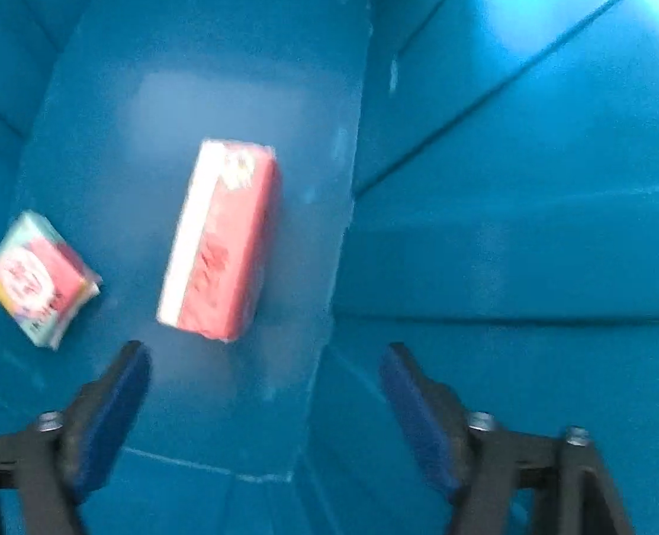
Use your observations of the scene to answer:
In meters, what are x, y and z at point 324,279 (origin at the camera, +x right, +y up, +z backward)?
(-0.003, -0.009, -0.271)

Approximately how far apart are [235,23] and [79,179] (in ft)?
0.619

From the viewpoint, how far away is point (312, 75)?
27.1cm

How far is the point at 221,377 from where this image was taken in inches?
9.99

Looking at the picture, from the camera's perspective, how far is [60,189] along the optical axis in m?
0.224

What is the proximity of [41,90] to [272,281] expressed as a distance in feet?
0.867

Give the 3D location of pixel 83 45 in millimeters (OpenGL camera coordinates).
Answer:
(-214, 200, -225)

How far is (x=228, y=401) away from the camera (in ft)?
0.836

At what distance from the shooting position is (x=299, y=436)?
10.46 inches

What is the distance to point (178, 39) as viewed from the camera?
24.6cm

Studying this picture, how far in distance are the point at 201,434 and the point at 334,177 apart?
22.5cm

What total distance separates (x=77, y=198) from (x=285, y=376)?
0.212 meters

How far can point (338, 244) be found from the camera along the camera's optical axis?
273 mm

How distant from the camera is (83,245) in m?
0.229

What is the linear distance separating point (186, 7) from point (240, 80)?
0.098 meters

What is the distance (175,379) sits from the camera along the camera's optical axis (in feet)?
0.805

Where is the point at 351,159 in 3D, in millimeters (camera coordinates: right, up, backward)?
(19, 84, -276)

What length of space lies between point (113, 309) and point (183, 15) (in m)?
0.260
